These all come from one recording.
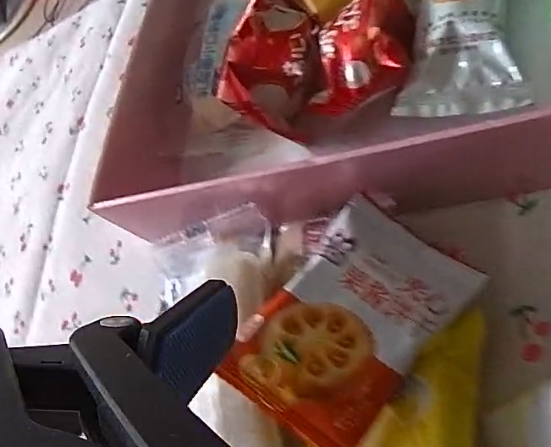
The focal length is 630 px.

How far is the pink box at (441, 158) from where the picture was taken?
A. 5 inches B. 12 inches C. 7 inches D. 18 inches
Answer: C
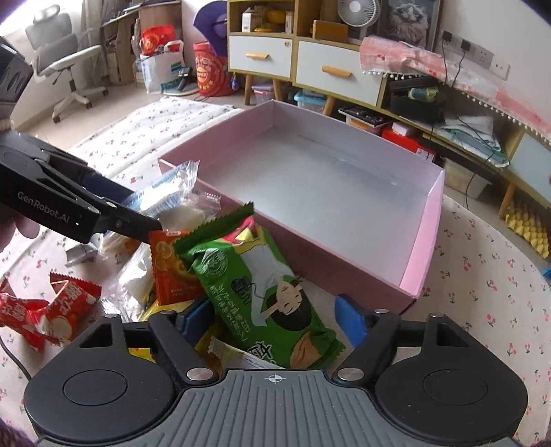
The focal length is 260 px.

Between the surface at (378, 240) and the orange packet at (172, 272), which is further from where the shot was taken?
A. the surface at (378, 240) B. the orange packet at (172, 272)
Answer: A
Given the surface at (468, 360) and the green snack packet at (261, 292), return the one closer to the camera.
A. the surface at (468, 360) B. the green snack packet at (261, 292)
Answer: A
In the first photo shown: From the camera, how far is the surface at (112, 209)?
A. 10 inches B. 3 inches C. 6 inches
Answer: A
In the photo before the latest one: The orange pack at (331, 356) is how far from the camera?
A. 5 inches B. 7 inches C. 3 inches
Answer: B
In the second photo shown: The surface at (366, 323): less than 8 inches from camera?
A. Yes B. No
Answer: A
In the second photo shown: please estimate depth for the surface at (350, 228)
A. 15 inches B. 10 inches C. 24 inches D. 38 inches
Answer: B
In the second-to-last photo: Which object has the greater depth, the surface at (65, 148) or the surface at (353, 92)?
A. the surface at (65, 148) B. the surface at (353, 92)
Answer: A
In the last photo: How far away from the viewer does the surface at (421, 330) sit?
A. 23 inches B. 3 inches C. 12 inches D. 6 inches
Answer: B
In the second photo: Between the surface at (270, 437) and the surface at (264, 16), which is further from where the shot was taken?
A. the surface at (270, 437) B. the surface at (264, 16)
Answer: B
